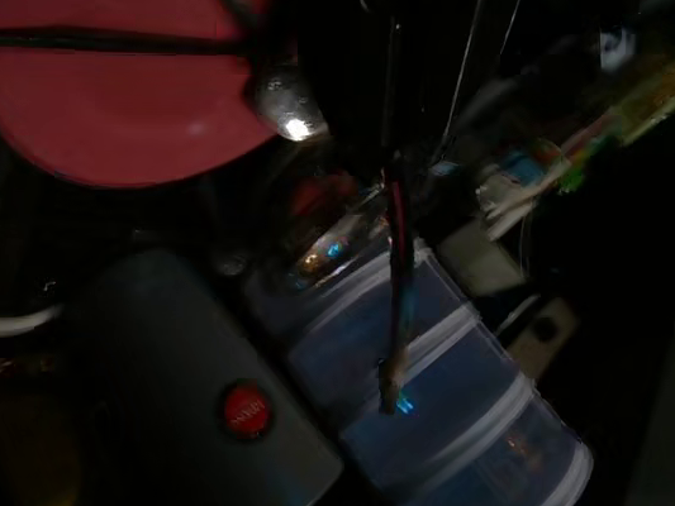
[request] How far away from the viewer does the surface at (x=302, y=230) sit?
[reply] 37.6 cm
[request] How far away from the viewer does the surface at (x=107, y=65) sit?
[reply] 24.0 cm
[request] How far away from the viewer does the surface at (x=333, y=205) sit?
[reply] 37.6 cm
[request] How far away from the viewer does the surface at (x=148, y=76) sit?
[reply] 26.3 cm
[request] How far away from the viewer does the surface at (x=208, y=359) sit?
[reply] 39.3 cm
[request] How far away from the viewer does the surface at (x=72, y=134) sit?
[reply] 25.8 cm
